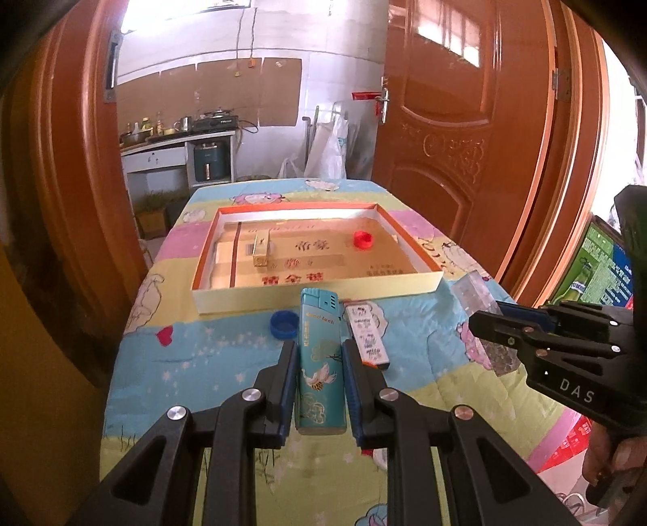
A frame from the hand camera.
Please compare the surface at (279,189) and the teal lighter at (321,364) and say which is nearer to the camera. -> The teal lighter at (321,364)
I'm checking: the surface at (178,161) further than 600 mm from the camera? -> Yep
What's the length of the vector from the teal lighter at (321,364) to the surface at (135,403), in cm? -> 17.8 cm
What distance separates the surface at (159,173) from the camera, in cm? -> 154.4 cm
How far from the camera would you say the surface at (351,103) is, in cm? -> 178.0 cm
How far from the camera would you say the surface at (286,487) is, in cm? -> 12.7 cm
